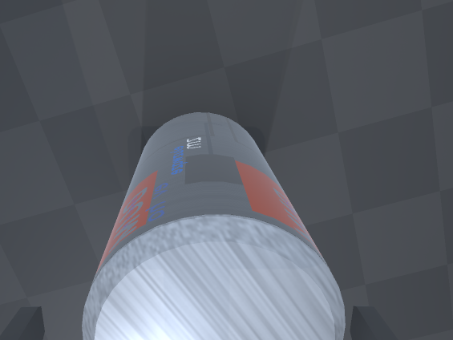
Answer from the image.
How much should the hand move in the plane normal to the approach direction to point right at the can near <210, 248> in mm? 3 mm to the right, 28 mm up
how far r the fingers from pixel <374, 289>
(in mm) 175 mm
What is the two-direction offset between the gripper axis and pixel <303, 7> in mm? 52 mm to the right, 85 mm up
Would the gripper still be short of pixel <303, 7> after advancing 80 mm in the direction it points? yes
